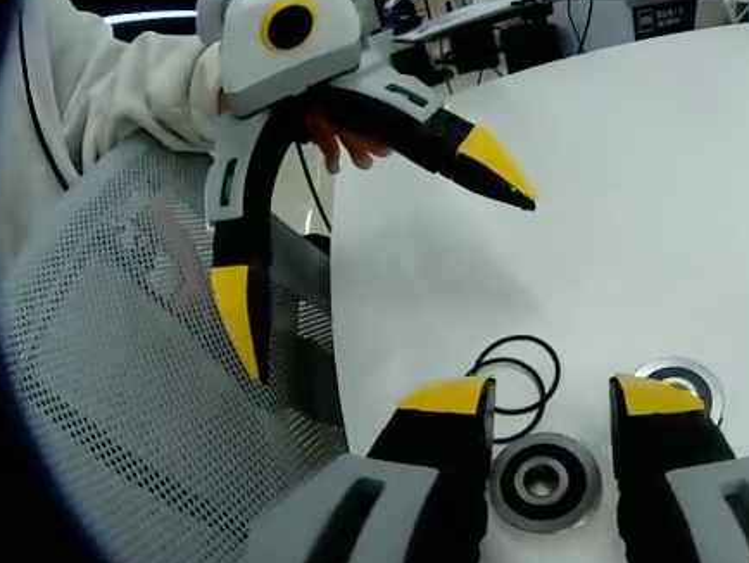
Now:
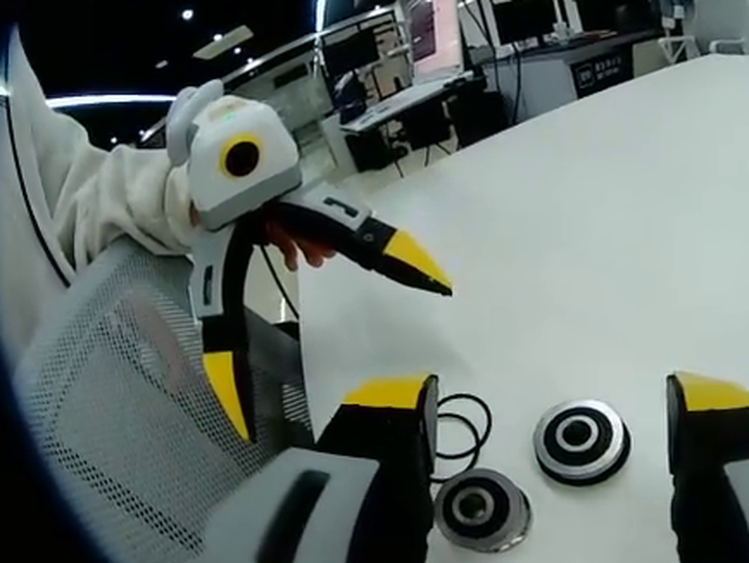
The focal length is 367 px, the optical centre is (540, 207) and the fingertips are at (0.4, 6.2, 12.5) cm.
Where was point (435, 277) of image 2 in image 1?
[518, 186]
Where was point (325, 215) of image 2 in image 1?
[386, 102]
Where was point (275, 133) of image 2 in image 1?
out of view
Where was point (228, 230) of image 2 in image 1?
[261, 118]
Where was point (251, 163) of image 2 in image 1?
[301, 33]
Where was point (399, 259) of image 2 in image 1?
[476, 161]
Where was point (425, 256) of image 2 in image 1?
[506, 160]
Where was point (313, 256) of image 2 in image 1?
[361, 156]
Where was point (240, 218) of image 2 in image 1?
[278, 104]
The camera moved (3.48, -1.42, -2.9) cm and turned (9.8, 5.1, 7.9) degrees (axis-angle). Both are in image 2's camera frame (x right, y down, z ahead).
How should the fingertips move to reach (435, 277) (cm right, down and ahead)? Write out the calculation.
Match in image 1: (518, 186)
Lens distortion: too large to triangulate
Depth ≈ 20.4 cm
Right of the camera ≈ -6.1 cm
Down from the camera ≈ 4.1 cm
From the fingertips = (right, down, depth) − fingertips = (-6.1, 4.1, 20.4) − (0.4, 6.2, 12.5) = (-6.5, -2.1, 7.9) cm
Is that point where the fingertips would close? no
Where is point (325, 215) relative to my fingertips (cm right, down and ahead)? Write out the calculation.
Match in image 1: (386, 102)
Lens distortion: too large to triangulate
Depth ≈ 20.1 cm
Right of the camera ≈ -13.5 cm
Down from the camera ≈ 0.5 cm
From the fingertips = (right, down, depth) − fingertips = (-13.5, 0.5, 20.1) − (0.4, 6.2, 12.5) = (-13.9, -5.7, 7.6) cm
Is that point where the fingertips would close? no
